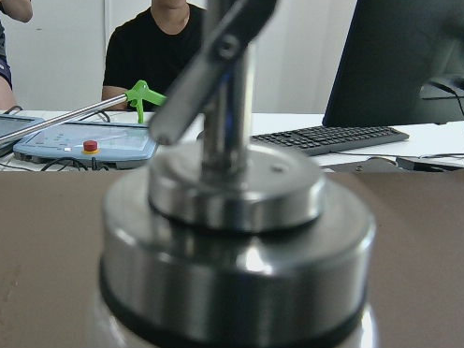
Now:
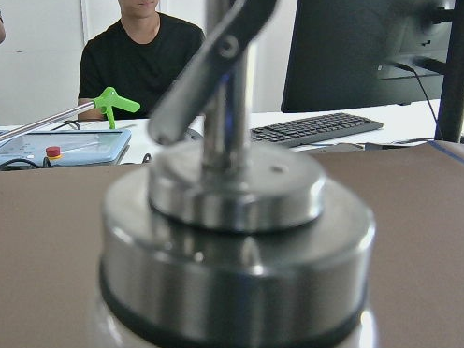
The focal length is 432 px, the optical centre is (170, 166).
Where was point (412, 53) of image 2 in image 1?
[455, 75]
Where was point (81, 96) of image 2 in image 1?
[107, 84]
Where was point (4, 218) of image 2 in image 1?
[68, 224]
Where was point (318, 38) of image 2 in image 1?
[367, 57]
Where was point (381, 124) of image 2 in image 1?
[407, 136]
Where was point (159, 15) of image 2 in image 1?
[189, 6]
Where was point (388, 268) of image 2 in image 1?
[446, 305]
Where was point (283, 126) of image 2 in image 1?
[312, 132]
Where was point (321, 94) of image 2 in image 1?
[363, 111]
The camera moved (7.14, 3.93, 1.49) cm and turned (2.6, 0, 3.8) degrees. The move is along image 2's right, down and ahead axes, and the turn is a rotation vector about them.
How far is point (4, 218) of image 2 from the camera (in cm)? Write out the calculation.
Same point in image 1: (68, 224)
Lens distortion: small
Corrected for the turn = (68, 224) rotated by (-2.6, 0, -3.8) degrees = (72, 251)
Parallax in x = 72 - 4 = 68 px
Pixels from centre = 72 - 170 = -98 px
Depth = (focal length * move right - pixels from centre * move ahead) / parallax = (432 * 7.14 - (-98) * 1.49) / 68 = (3084.48 - (-146.02)) / 68 = 3230.5 / 68 = 47.5 cm
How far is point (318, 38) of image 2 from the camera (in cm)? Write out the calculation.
Same point in image 1: (367, 57)
Lens distortion: small
Corrected for the turn = (367, 57) rotated by (-2.6, 0, -3.8) degrees = (358, 65)
Parallax in x = 358 - 318 = 40 px
Pixels from centre = 358 - 170 = 188 px
Depth = (focal length * move right - pixels from centre * move ahead) / parallax = (432 * 7.14 - 188 * 1.49) / 40 = (3084.48 - 280.12) / 40 = 2804.36 / 40 = 70.1 cm
